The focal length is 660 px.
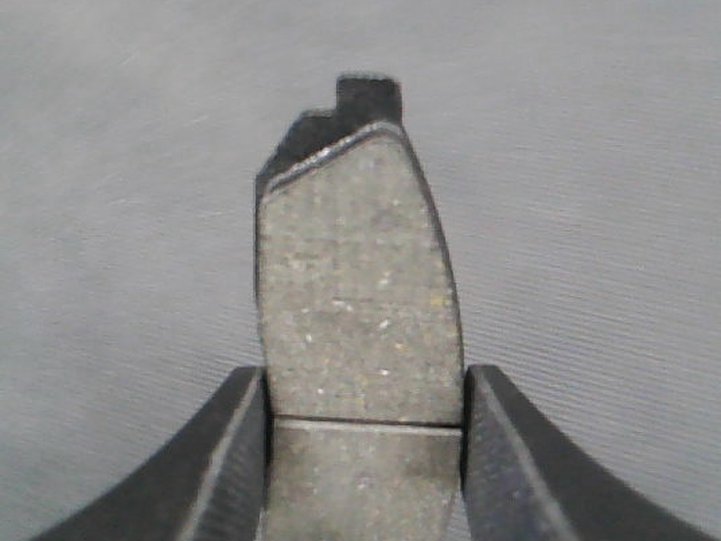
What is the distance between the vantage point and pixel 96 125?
29.0 centimetres

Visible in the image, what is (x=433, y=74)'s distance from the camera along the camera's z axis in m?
0.267

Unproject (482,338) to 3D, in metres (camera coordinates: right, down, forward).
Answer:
(0.046, 0.025, 0.250)

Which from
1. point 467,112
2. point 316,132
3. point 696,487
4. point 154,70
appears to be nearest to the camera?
point 316,132

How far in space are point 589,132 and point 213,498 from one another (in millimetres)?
217

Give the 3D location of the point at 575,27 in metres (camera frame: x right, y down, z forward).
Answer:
(0.085, -0.096, 0.261)

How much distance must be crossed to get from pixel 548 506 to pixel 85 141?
26.9 centimetres

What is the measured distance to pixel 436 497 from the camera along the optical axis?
0.394 ft

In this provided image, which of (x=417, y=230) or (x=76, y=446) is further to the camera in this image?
(x=76, y=446)

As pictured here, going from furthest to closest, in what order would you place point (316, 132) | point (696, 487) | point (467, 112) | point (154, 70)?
point (154, 70) → point (467, 112) → point (696, 487) → point (316, 132)

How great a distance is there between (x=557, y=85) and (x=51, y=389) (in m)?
0.238

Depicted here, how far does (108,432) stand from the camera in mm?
272

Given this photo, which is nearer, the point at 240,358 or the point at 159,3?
the point at 240,358

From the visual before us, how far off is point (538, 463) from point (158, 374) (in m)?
0.214

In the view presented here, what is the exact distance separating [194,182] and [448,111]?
109 mm

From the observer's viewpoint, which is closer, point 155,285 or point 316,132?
point 316,132

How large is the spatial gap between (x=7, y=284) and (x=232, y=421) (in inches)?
9.21

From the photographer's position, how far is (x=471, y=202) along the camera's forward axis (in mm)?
257

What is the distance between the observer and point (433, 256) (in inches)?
4.17

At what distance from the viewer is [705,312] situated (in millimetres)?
240

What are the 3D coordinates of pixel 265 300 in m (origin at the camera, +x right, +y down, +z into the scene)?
(-0.015, 0.005, 0.108)

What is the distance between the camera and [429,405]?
0.114 m

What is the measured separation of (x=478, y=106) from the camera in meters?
0.262
